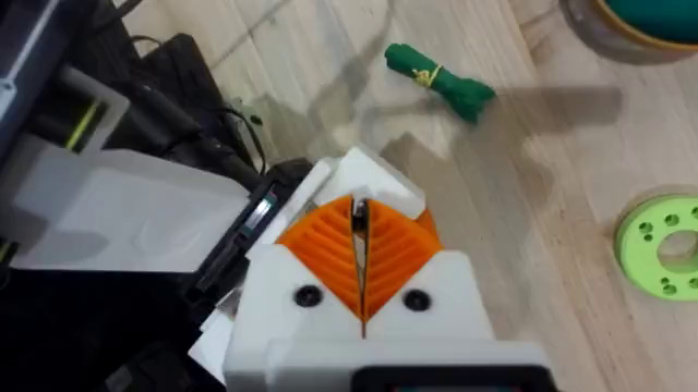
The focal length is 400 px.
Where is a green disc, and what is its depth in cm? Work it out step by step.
Position in the image: (665, 216)
Edges: (656, 198), (656, 295)
Size in the image = 295 - 198 = 97 px
Real size ≈ 8.3 cm
Distance from the camera = focal length * real size / size in the image = 400 * 8.3 / 97 = 34.2 cm
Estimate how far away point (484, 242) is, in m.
0.385
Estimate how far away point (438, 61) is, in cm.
36.2
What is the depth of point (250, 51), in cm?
40.7
